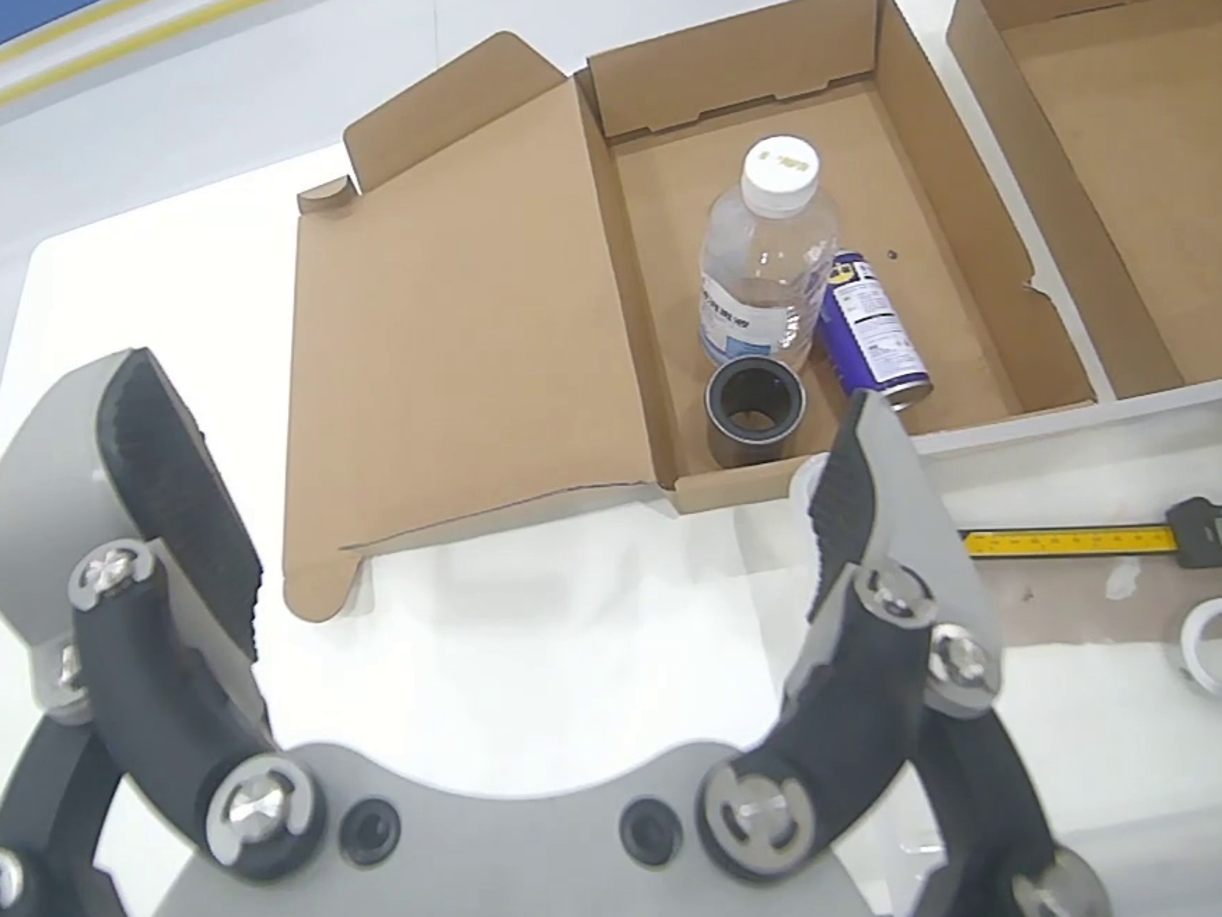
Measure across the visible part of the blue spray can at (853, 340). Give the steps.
Actual size ≈ 4.4 cm
Endpoints: (827, 355), (898, 316)
Apparent size = √((898 - 827)² + (355 - 316)²) = 81 px
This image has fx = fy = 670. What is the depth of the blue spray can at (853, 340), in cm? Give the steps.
Distance = focal length × actual size / apparent size = 670 × 4.4 / 81 = 36.4 cm
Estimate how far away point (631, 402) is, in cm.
37.6
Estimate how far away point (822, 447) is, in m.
0.398
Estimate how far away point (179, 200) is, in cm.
65.3
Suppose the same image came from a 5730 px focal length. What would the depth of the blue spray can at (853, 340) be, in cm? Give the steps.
Distance = focal length × actual size / apparent size = 5730 × 4.4 / 81 = 311.3 cm
